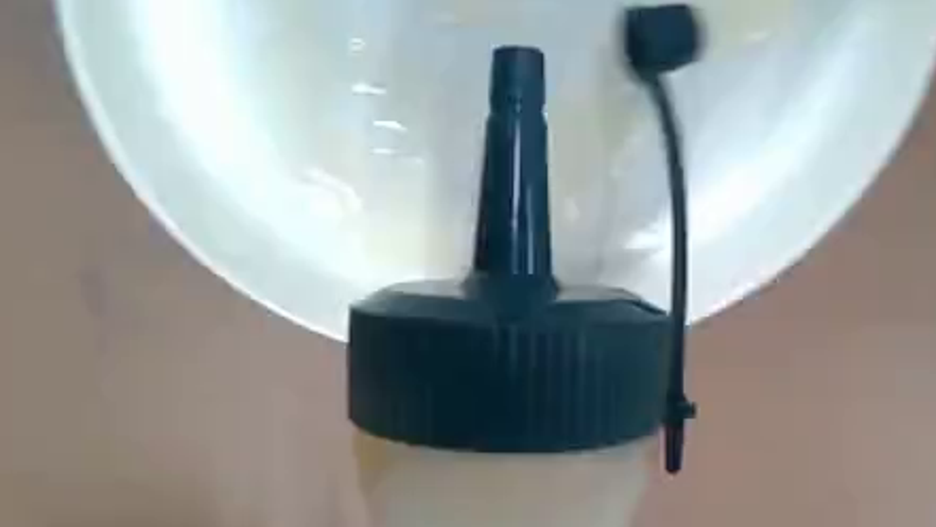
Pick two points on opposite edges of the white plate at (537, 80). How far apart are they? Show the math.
Physical size ≈ 18.3 cm
Endpoints: (77, 80), (928, 80)
Apparent size = 928 − 77 = 851 px
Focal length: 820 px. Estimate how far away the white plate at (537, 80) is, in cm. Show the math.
Distance = focal length × physical size / apparent size = 820 × 18.3 / 851 = 17.6 cm
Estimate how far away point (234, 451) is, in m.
0.299
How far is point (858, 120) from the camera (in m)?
0.196
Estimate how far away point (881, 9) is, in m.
0.178
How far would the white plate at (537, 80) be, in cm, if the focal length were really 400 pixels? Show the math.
Distance = focal length × physical size / apparent size = 400 × 18.3 / 851 = 8.6 cm
